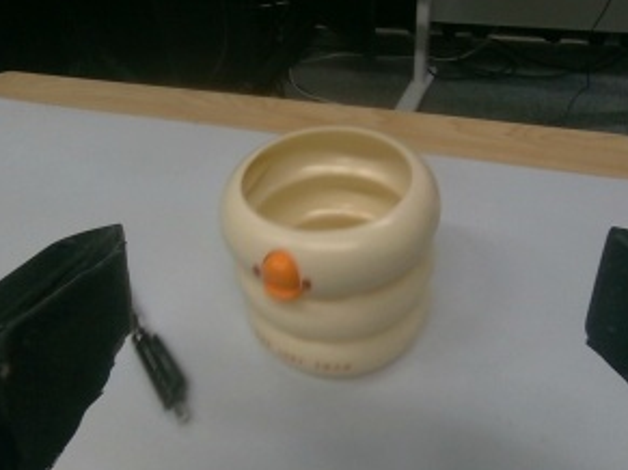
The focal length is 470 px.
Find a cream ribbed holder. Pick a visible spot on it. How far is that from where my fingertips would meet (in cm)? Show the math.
Where the fingertips would meet: pixel (347, 244), depth ≈ 11.2 cm
Cream ribbed holder: pixel (331, 201), depth ≈ 26.4 cm
Forward = object depth - fingertip depth = 26.4 - 11.2 = 15.2 cm
Right of the fingertips ≈ 0.3 cm
Down from the fingertips ≈ -1.5 cm
Distance = sqrt(forward^2 + right^2 + down^2) = sqrt(15.2^2 + 0.3^2 + (-1.5)^2) = 15.3 cm
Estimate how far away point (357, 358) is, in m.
0.228
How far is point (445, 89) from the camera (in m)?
1.749
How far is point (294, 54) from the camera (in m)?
2.022
